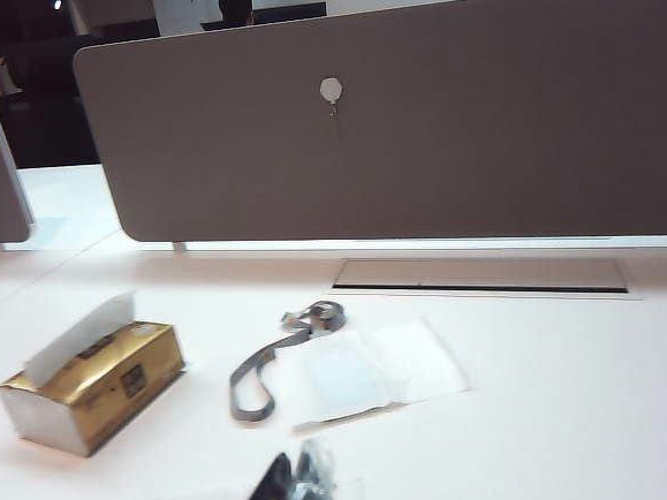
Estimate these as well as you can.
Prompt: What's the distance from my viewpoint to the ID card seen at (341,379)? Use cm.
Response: 52.6 centimeters

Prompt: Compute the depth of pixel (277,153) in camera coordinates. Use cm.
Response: 79.2 centimeters

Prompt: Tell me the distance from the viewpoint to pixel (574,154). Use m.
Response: 0.686 meters

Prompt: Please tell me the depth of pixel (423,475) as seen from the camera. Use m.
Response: 0.408 meters

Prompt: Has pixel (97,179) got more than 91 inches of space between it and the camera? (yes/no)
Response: No

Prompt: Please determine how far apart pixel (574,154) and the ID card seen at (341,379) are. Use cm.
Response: 43.1 centimeters

